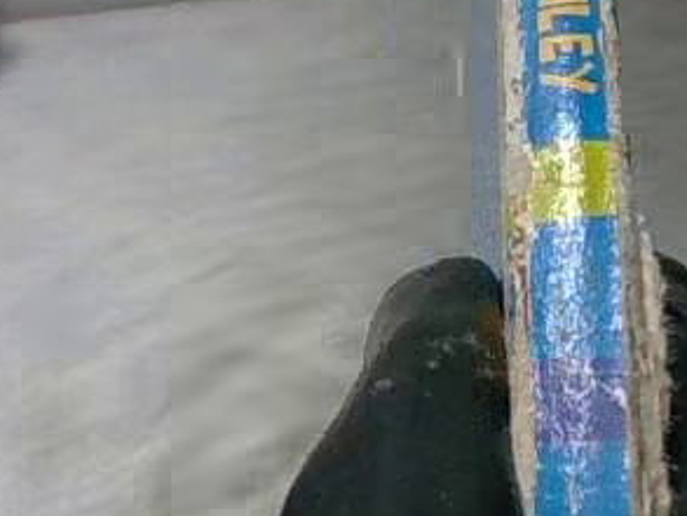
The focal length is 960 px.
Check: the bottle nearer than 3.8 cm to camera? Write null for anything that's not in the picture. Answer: null
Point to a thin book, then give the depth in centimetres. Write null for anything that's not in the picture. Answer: (575, 270), 6.9 cm
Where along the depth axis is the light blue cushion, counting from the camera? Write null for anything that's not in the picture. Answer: null
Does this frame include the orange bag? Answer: no
